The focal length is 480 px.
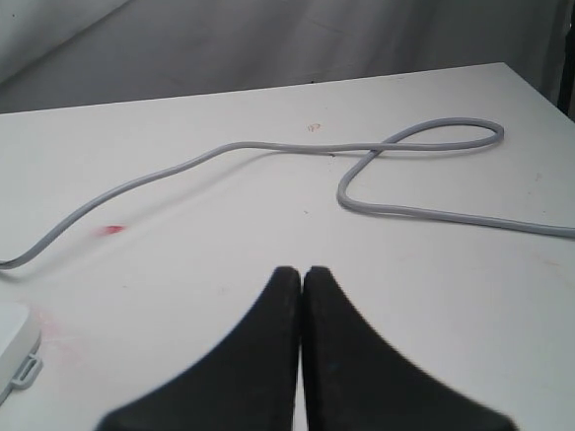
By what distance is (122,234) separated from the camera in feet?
1.39

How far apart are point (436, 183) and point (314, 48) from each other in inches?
20.88

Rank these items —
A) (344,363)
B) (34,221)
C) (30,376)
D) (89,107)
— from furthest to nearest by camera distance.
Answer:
(89,107) → (34,221) → (30,376) → (344,363)

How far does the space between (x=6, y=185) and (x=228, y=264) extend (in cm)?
27.6

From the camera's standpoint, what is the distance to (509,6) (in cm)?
85.0

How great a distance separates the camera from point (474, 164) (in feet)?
1.51

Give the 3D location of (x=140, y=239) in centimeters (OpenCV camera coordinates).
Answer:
(-12.4, 2.0, 41.6)

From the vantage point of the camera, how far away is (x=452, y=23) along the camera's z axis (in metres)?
0.86

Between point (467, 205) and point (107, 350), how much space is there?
299 mm

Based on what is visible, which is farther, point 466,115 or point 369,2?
point 369,2

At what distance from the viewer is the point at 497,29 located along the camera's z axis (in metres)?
0.87

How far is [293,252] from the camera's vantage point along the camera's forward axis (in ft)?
1.26

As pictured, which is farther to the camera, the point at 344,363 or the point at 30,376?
the point at 30,376

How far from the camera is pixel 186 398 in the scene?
0.204 feet

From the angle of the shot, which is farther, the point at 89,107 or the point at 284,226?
the point at 89,107

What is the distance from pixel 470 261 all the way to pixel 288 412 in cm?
32.8

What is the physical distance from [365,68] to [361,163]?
0.50m

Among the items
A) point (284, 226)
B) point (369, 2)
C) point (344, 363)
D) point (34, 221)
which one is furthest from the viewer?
point (369, 2)

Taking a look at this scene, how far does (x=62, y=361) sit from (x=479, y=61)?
867 millimetres

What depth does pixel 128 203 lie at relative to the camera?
18.02 inches

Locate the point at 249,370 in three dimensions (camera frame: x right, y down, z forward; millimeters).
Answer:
(-6, 22, 72)

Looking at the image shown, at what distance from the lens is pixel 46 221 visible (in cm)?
44.7

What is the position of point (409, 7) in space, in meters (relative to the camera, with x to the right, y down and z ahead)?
(0.216, -0.369, 0.846)
